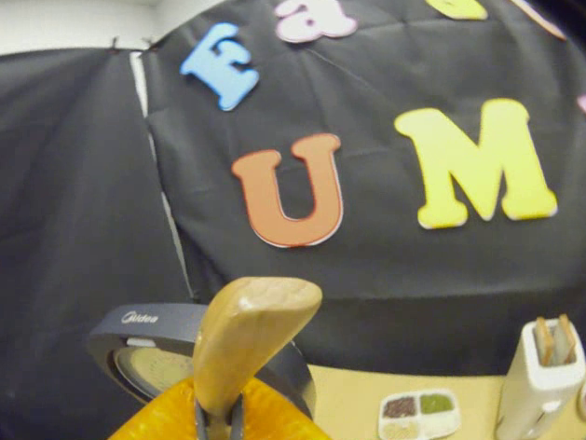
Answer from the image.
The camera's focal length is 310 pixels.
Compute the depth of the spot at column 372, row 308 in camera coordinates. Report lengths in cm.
71.0
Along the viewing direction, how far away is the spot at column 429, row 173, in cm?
66.2
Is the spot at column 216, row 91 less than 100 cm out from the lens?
yes
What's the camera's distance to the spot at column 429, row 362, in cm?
63.3
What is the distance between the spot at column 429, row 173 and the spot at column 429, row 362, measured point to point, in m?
0.516
